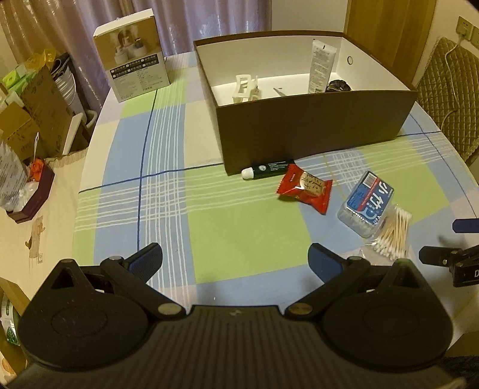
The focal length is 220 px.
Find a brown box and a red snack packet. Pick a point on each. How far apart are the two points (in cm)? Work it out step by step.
Brown box: at (298, 124), depth ≈ 26.7 cm
Red snack packet: at (298, 184), depth ≈ 27.4 cm
Offset in the image plane ≈ 7.6 cm
Depth offset = 27.4 - 26.7 = 0.7 cm
Distance = √(offset in the image plane² + depth offset²) = √(7.6² + 0.7²) = 7.6 cm
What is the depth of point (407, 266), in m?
0.072
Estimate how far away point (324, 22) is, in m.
0.652
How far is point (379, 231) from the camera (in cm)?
24.1
